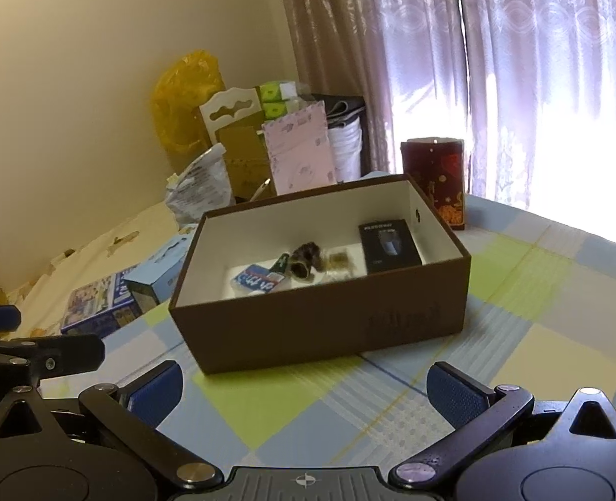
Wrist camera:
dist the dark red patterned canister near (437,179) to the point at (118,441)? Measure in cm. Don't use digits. fifty-seven centimetres
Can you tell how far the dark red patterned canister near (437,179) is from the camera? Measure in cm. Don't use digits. fifty-six centimetres
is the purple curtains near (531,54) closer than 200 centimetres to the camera yes
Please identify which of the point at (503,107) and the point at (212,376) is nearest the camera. the point at (212,376)
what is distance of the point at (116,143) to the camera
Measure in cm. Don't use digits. one hundred fifty-three centimetres
